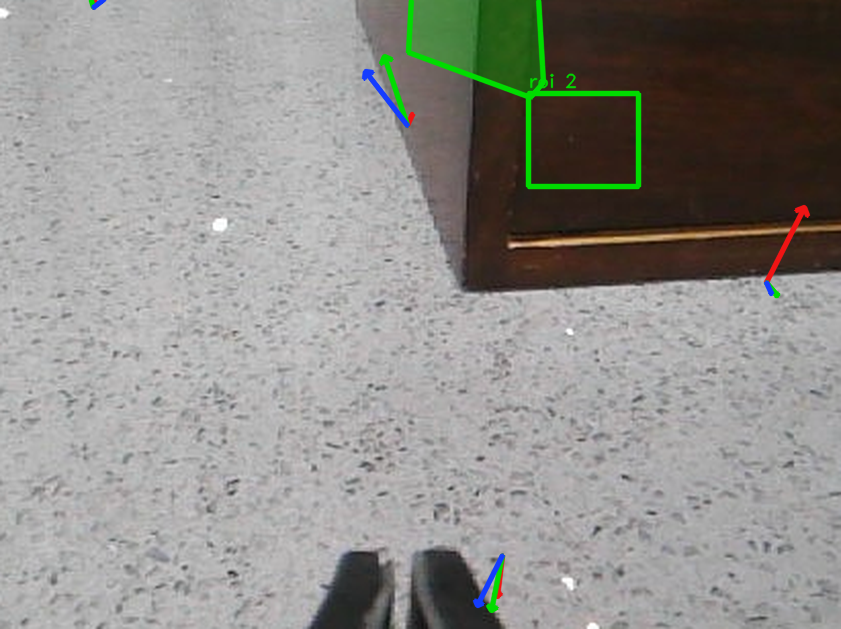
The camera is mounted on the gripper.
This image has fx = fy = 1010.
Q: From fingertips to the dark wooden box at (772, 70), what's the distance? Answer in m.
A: 0.177 m
